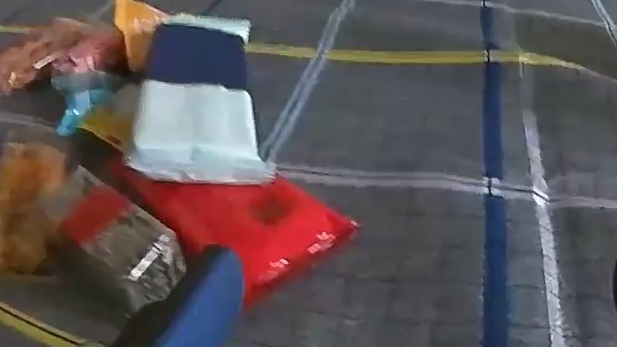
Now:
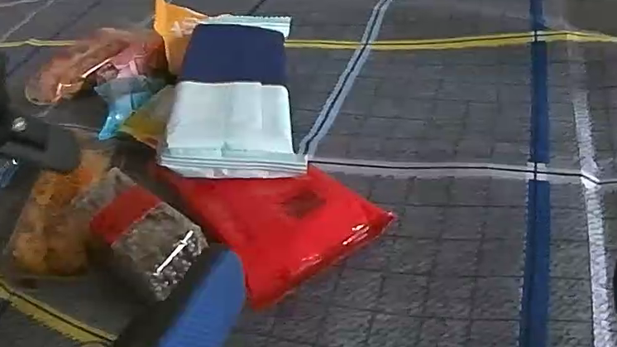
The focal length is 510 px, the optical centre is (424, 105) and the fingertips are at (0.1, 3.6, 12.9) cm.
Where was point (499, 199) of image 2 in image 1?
[457, 210]
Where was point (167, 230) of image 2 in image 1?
[140, 233]
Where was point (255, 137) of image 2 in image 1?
[222, 142]
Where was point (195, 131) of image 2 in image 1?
[164, 133]
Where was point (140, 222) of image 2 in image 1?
[112, 224]
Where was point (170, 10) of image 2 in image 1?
[130, 5]
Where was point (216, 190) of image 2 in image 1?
[183, 193]
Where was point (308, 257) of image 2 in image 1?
[277, 262]
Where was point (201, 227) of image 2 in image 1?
[173, 230]
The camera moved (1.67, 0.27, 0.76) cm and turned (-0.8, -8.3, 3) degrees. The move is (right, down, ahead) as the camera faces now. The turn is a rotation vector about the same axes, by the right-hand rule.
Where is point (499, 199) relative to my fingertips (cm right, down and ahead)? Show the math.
Match in image 1: (457, 210)
Lens distortion: small
Without the rotation = (457, 210) rotated by (0.8, 8.3, -3) degrees = (538, 201)
Disparity in x = 538 - 499 = 39 px
Pixels from centre = 538 - 424 = 114 px
Depth = (focal length · move right - pixels from centre · move ahead) / disparity = (510 · 1.67 - 114 · 0.76) / 39 = (851.7 - 86.64) / 39 = 765.06 / 39 = 19.6 cm
Right of the camera = (x - centre x) · depth / focal length = (499 - 424) · 19.6 / 510 = 2.9 cm
Down from the camera = (y - centre y) · depth / focal length = (199 - 105) · 19.6 / 510 = 3.6 cm
Offset = (right, down, depth) - fingertips = (2.9, 3.6, 19.6) - (0.1, 3.6, 12.9) = (2.8, 0.0, 6.7) cm
Between the fingers? no
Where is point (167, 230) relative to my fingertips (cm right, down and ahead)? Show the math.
Match in image 1: (140, 233)
Lens distortion: too large to triangulate
Depth by eye ≈ 15.5 cm
Right of the camera ≈ -8.8 cm
Down from the camera ≈ 4.3 cm
Offset = (right, down, depth) - fingertips = (-8.8, 4.3, 15.5) - (0.1, 3.6, 12.9) = (-8.9, 0.7, 2.6) cm
Between the fingers? no
